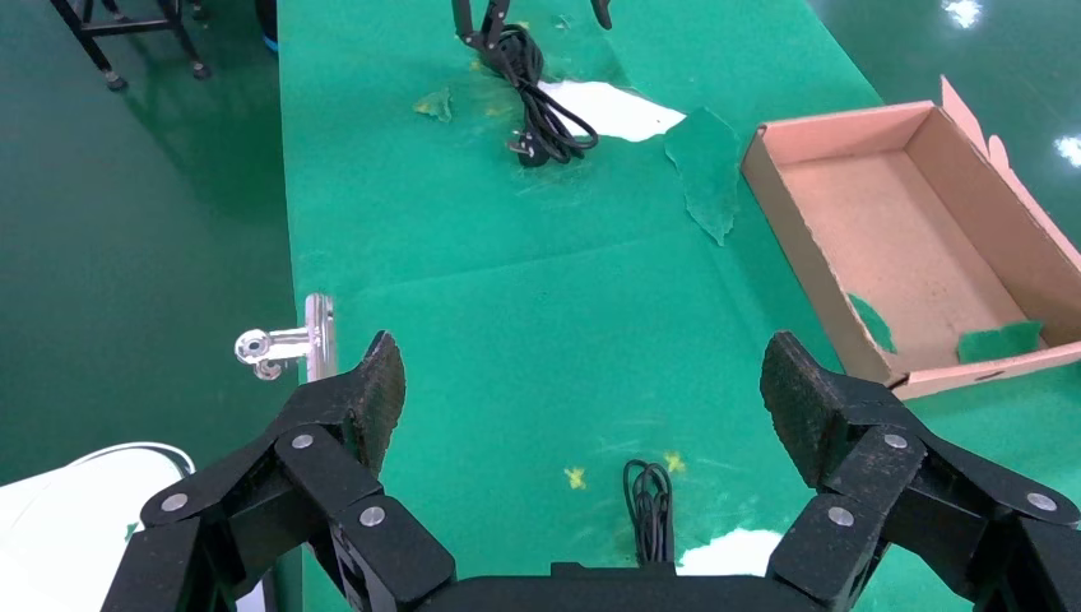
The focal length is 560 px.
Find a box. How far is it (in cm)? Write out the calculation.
Position in the image: (913, 228)
Endpoints: (810, 299), (1024, 189)
Span in the image = √((1024 − 810)² + (299 − 189)²) = 241 px
Actual span ≈ 18.9 cm
Distance from the camera = focal length × actual span / span in the image = 560 × 18.9 / 241 = 43.9 cm
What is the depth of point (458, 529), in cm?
34.4
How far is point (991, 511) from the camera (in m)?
0.087
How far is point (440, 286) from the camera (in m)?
0.429
